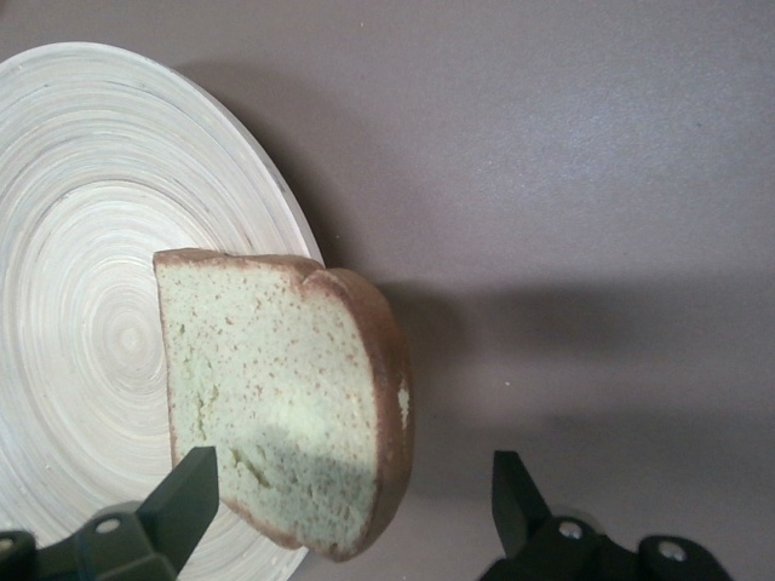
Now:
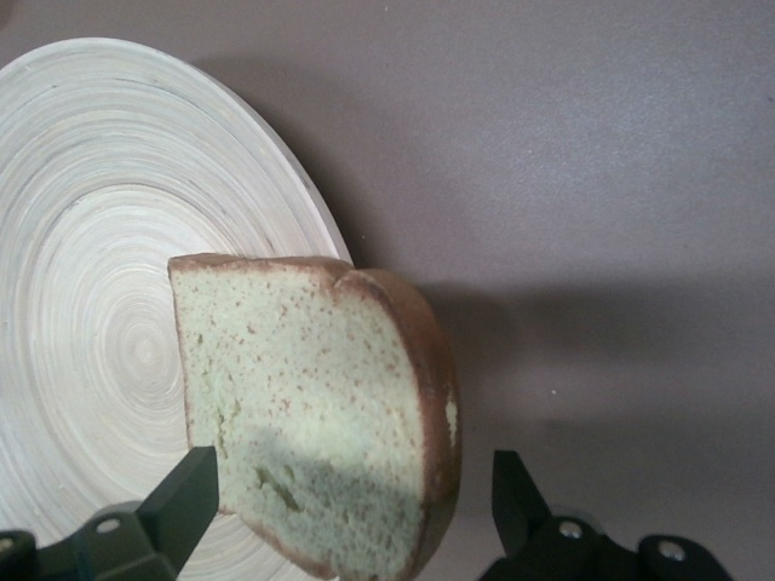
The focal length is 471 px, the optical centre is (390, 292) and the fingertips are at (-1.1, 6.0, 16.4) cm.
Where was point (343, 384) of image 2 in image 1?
[309, 371]
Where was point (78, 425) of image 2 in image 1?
[64, 409]
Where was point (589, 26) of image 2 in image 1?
[544, 50]
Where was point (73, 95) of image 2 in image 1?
[64, 94]
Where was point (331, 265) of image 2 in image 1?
[301, 264]
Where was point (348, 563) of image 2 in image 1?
[311, 533]
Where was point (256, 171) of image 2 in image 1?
[236, 174]
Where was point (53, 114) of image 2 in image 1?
[45, 111]
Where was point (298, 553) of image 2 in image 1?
[268, 526]
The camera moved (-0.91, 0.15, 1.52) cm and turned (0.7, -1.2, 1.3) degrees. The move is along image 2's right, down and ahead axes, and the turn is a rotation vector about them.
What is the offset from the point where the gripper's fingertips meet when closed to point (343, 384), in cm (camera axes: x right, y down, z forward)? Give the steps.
Same point in image 1: (309, 371)
Lens distortion: small
Corrected for the turn = (309, 371) rotated by (-0.7, 1.2, -1.3) degrees = (321, 378)
Disparity in x = 321 − 343 = -22 px
Pixels from centre = 321 − 390 = -69 px
Depth = (focal length × move right − pixels from centre × move ahead) / disparity = (471 × (-0.91) − (-69) × 1.52) / (-22) = (-428.61 − (-104.88)) / (-22) = -323.73 / (-22) = 14.7 cm
Right of the camera = (x − centre x) × depth / focal length = (343 − 390) × 14.7 / 471 = -1.5 cm
Down from the camera = (y − centre y) × depth / focal length = (384 − 292) × 14.7 / 471 = 2.9 cm
Offset = (right, down, depth) − fingertips = (-1.5, 2.9, 14.7) − (-1.1, 6.0, 16.4) = (-0.4, -3.1, -1.7) cm
Is that point where the fingertips would close? no
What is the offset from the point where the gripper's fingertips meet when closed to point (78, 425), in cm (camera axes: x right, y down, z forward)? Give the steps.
Same point in image 1: (64, 409)
Lens distortion: small
Corrected for the turn = (64, 409) rotated by (-0.7, 1.2, -1.3) degrees = (80, 421)
Disparity in y = 421 − 425 = -4 px, too small to triangulate
Depth by eye ≈ 27.2 cm
Right of the camera ≈ -18.3 cm
Down from the camera ≈ 7.8 cm
Offset = (right, down, depth) − fingertips = (-18.3, 7.8, 27.2) − (-1.1, 6.0, 16.4) = (-17.2, 1.8, 10.8) cm
Is that point where the fingertips would close? no
